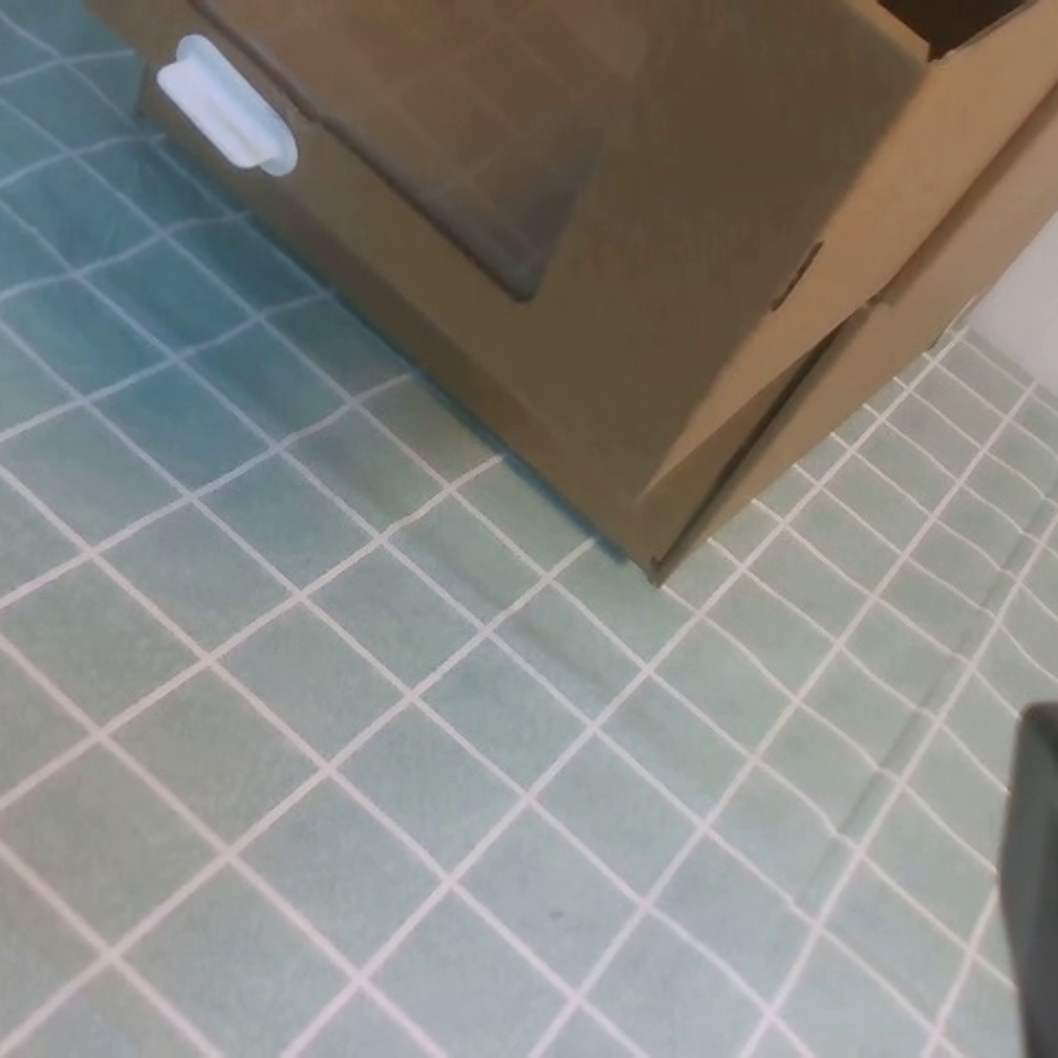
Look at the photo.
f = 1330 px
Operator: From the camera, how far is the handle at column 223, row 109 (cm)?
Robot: 30.0
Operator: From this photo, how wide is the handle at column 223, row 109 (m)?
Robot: 0.016
